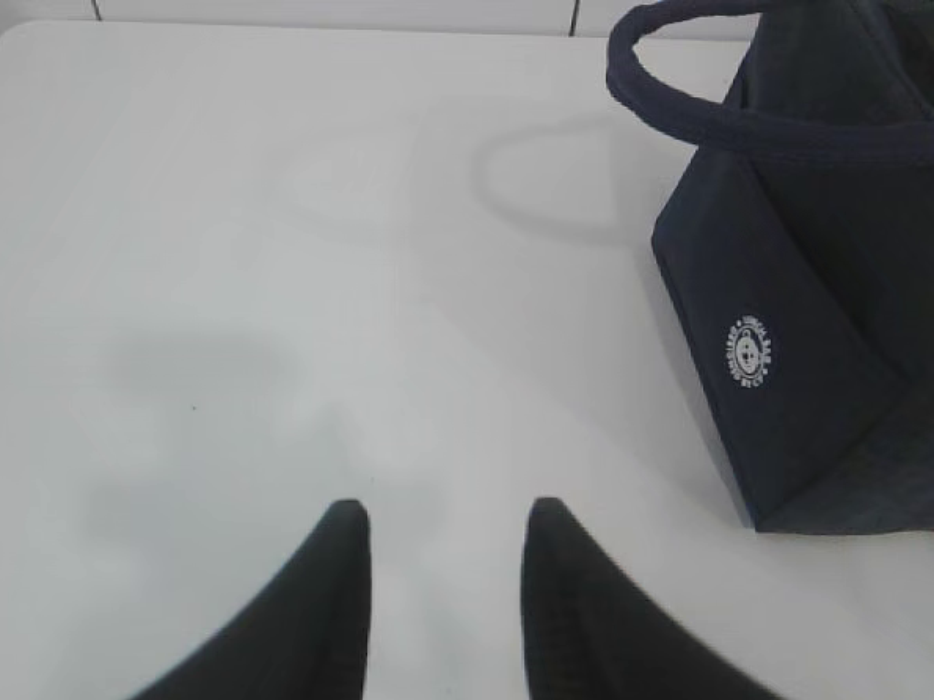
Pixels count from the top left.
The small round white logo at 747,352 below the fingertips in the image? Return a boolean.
False.

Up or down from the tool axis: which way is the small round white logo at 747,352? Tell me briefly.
The gripper should go down.

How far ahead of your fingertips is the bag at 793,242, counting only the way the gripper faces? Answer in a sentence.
Along the tool axis, the bag at 793,242 sits beyond the tool tip by 146 millimetres.

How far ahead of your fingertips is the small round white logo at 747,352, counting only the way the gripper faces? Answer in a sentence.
Along the tool axis, the small round white logo at 747,352 sits beyond the tool tip by 160 millimetres.

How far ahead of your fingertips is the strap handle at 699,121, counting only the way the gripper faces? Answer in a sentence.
Along the tool axis, the strap handle at 699,121 sits beyond the tool tip by 137 millimetres.

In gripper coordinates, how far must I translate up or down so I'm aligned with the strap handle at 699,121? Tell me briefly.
Shift 54 millimetres up.

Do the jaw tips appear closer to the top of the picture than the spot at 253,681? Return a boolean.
True.

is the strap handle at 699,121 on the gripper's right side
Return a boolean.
true

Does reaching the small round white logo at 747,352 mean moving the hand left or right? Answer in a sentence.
The lateral correction needed for the small round white logo at 747,352 is to the right.

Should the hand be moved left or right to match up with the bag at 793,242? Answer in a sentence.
Relative to the end effector, the bag at 793,242 falls on the right.

